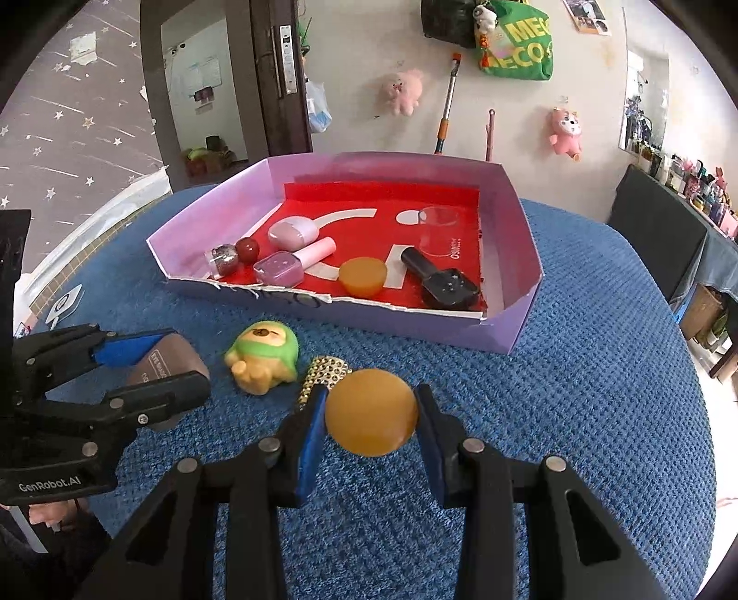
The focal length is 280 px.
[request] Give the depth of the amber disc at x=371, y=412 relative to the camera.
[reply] 10.7 centimeters.
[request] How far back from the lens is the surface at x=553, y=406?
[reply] 14.3 centimeters.
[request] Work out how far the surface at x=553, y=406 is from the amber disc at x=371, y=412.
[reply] 12.0 centimeters.
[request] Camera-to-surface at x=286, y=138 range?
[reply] 72.1 centimeters.
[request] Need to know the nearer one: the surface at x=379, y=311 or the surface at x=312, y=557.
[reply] The surface at x=312, y=557.
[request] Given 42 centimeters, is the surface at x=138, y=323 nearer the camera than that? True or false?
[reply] True.
